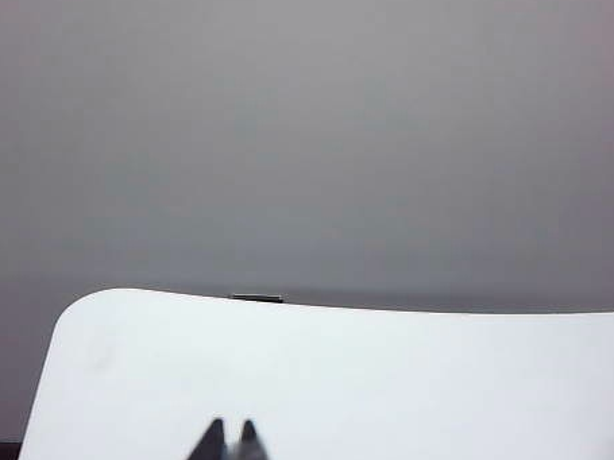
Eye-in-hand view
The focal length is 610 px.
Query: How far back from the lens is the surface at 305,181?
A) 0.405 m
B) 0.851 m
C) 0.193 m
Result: B)
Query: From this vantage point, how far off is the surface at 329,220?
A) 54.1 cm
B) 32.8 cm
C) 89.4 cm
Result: C)
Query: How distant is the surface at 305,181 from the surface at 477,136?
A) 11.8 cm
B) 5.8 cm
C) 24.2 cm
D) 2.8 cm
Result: C)
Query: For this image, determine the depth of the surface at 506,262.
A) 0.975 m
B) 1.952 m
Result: A)
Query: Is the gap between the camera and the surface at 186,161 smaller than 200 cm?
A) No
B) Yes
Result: B)
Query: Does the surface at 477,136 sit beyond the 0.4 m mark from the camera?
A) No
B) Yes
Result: B)
